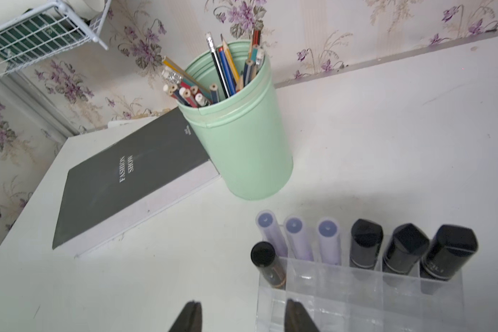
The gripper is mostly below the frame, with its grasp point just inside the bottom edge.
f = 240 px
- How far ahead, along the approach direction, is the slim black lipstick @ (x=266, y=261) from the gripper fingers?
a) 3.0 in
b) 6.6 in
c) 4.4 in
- a
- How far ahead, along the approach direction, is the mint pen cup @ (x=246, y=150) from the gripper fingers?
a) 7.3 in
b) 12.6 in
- a
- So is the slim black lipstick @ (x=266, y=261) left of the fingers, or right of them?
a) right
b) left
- a
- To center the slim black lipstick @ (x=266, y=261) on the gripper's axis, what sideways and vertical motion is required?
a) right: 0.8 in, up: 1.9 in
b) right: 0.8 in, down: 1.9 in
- b
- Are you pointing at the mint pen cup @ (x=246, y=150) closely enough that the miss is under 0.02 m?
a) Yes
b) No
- a
